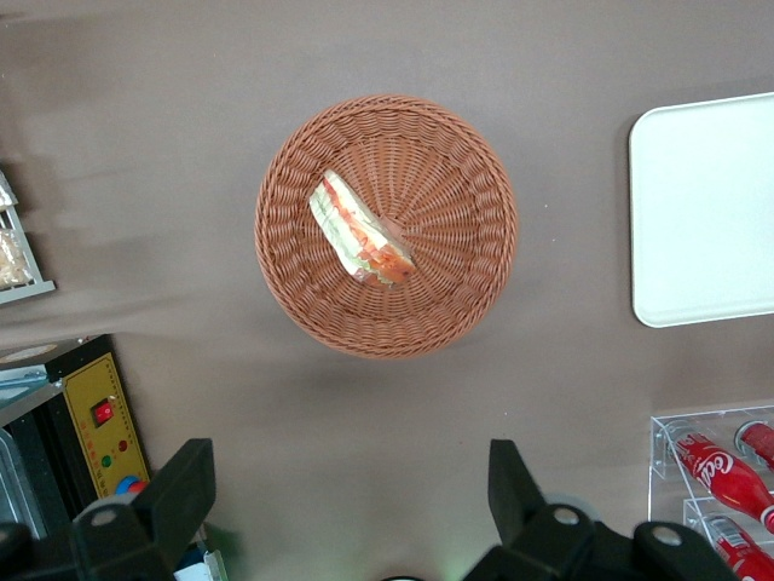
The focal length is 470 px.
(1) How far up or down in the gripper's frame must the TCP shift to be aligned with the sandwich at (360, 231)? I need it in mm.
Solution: Up: 64 mm
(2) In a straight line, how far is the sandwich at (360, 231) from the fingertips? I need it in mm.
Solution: About 363 mm
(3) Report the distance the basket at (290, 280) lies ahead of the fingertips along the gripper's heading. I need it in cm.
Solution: About 39.9 cm
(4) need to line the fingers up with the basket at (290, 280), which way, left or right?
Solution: Left
